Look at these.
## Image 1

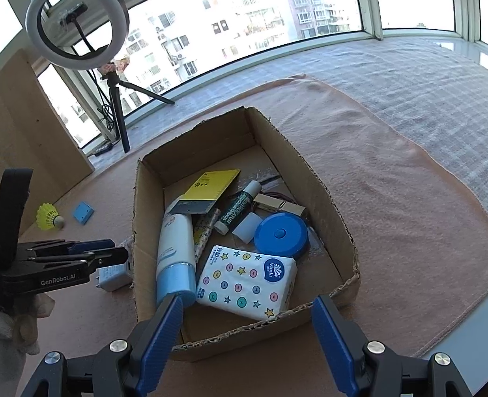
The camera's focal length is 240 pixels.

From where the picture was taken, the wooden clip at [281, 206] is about 24.1 centimetres away.
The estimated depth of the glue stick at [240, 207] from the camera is 25.9 centimetres.
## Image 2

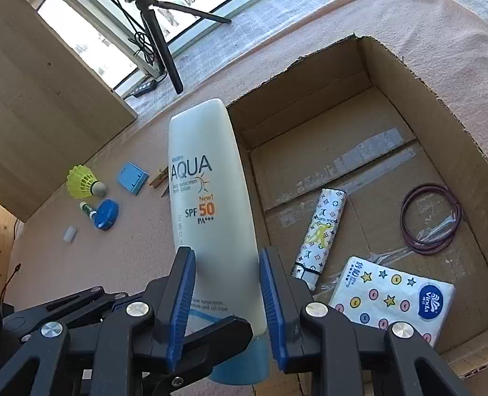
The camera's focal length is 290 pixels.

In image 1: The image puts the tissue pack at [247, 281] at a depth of 18.0 centimetres.
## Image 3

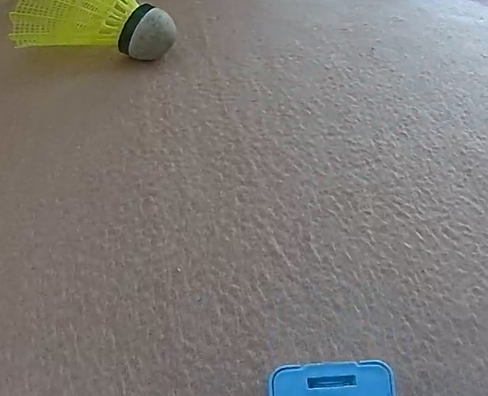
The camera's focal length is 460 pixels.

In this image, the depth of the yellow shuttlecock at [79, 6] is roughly 19.9 centimetres.
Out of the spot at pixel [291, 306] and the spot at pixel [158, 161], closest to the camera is the spot at pixel [291, 306].
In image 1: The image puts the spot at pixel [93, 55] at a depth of 38.0 centimetres.
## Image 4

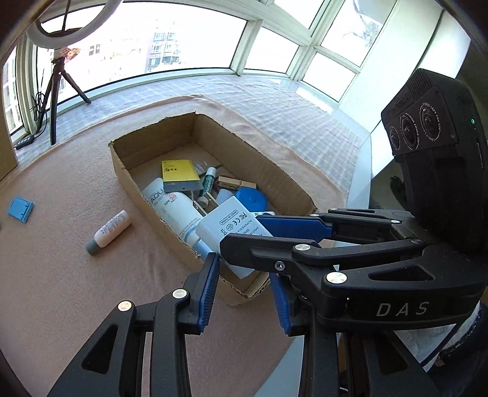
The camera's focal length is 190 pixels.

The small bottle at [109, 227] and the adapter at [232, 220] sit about 16.1 centimetres from each other.
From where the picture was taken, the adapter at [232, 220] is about 12.1 centimetres away.
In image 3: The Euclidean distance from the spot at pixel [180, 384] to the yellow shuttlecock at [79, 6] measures 17.5 centimetres.
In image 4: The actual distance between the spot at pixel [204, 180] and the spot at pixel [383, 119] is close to 23.5 centimetres.
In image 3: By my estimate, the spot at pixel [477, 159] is 19.7 centimetres from the camera.
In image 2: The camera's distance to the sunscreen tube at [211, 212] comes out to 12.3 centimetres.
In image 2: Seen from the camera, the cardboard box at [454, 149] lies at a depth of 15.4 centimetres.
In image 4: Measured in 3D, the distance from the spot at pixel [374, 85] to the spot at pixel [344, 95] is 26.4 centimetres.
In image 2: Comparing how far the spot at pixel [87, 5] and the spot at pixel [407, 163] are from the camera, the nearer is the spot at pixel [407, 163].
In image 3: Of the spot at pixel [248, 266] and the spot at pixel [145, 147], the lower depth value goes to the spot at pixel [248, 266].
